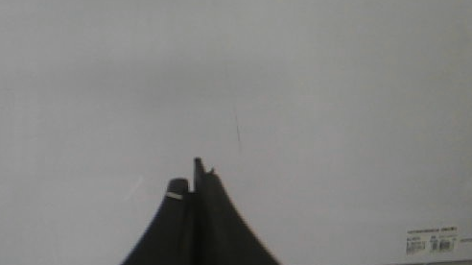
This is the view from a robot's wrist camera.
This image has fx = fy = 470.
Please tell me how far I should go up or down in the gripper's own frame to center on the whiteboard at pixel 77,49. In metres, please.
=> down 0.038
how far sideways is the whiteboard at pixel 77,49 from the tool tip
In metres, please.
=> left 0.095
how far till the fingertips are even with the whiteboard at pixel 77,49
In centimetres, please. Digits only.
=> 27.1
